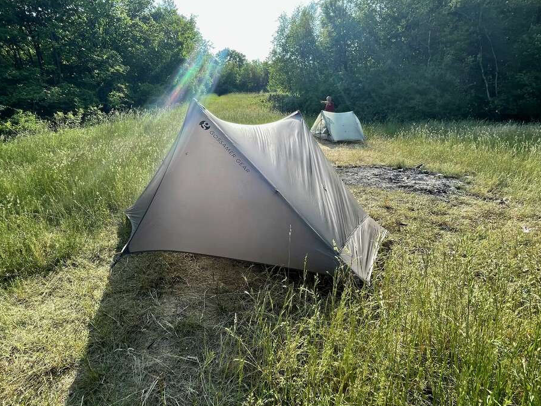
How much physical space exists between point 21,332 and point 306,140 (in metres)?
3.00

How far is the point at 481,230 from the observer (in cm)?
307

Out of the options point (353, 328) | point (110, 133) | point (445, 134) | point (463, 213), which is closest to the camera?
point (353, 328)

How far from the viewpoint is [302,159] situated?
272 cm

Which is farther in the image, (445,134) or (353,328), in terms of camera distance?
(445,134)

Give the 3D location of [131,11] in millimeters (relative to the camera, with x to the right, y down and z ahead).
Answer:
(-10943, -15009, 19586)

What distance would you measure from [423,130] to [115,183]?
9.32 m

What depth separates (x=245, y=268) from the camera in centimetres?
255

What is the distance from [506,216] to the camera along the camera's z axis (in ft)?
11.9

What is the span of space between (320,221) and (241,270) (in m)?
0.93

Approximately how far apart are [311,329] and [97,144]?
5.98 m

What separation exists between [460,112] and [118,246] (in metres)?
15.0

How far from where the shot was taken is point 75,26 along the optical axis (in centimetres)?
1428

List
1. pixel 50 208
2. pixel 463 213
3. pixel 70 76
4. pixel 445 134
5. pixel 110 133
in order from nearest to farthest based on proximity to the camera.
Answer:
pixel 50 208, pixel 463 213, pixel 110 133, pixel 445 134, pixel 70 76

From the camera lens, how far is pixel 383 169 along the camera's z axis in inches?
237

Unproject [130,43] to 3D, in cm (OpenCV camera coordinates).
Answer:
(-1001, -1136, 1779)

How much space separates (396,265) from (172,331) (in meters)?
1.94

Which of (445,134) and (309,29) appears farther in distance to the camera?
(309,29)

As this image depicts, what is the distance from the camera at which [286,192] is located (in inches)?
84.7

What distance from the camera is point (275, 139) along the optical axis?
2.77 m

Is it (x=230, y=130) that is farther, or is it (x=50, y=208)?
(x=50, y=208)

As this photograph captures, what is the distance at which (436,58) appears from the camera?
13.2 m

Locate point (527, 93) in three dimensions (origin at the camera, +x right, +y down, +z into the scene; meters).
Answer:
(10.29, -4.44, 11.34)
